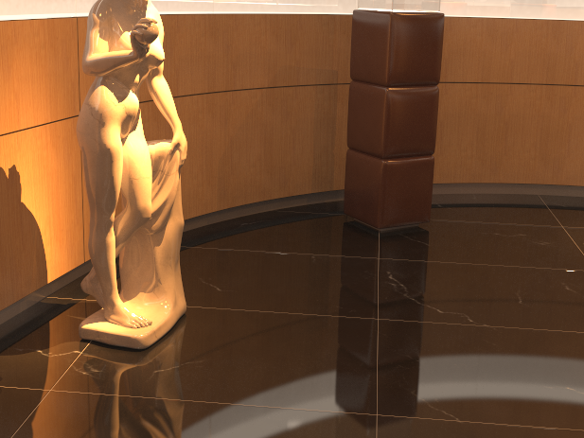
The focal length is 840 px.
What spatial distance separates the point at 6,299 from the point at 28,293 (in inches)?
7.5

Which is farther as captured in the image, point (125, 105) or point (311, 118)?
point (311, 118)

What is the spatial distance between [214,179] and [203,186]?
0.11 meters

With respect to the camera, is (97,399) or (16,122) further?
(16,122)

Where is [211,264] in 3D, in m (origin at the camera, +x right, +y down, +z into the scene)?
(-0.48, 0.27, 5.06)

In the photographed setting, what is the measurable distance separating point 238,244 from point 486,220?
6.38 feet

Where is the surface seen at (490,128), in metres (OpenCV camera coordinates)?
(1.62, -0.74, 6.82)

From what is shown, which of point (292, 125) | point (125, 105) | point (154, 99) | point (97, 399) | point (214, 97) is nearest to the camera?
point (97, 399)

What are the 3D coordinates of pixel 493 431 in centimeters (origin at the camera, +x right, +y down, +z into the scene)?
(78, 82, 325)

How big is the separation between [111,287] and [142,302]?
24 centimetres

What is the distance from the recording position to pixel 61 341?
3943mm

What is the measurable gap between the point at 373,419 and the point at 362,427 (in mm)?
76

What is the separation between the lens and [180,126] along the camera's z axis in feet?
13.1

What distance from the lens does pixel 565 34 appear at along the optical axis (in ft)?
21.8

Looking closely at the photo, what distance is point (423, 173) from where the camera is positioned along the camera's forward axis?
5822mm

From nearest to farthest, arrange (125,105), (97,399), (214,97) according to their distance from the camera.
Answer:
(97,399)
(125,105)
(214,97)

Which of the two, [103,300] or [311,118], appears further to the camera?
[311,118]

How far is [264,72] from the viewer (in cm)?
589

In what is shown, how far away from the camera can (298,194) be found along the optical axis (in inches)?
250

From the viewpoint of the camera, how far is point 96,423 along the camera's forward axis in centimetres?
323

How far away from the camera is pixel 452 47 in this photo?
6.59 metres

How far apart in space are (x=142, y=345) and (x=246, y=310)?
69 centimetres

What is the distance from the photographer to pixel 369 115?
18.7ft
